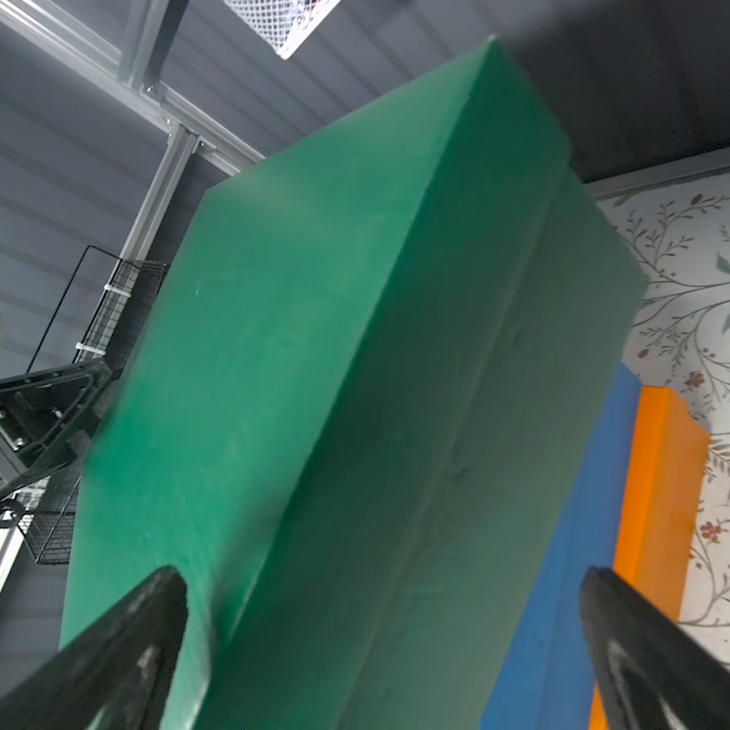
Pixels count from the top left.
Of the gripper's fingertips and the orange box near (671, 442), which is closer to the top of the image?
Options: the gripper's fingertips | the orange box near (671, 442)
the orange box near (671, 442)
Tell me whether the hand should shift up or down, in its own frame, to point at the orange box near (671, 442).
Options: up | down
down
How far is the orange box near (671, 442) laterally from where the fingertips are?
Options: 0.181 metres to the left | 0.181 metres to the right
0.181 metres to the right
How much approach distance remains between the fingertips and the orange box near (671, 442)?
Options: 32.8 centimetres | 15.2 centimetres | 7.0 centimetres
15.2 centimetres
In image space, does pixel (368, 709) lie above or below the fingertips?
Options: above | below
below
